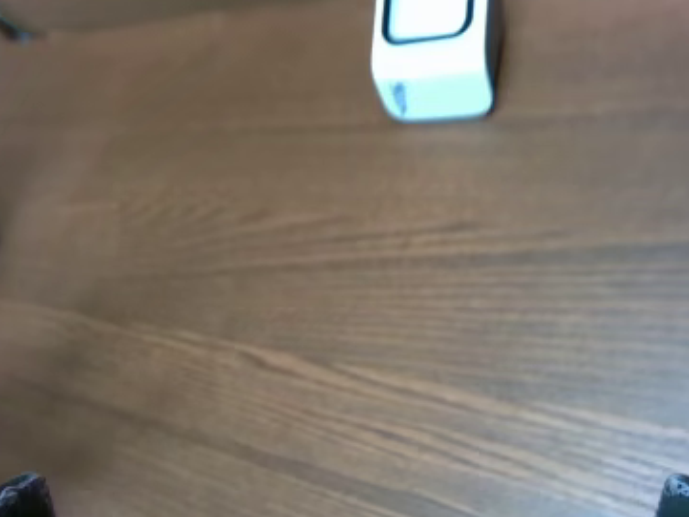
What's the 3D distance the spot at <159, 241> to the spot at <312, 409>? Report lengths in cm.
24.5 cm
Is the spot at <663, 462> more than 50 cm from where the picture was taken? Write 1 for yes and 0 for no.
0
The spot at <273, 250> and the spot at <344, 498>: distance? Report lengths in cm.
21.1 cm
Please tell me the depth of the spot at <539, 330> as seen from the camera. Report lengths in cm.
39.2 cm
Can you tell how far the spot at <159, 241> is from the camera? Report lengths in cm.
58.3 cm
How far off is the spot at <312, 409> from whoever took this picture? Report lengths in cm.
43.4 cm
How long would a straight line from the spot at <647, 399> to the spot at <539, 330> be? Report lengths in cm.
7.5 cm
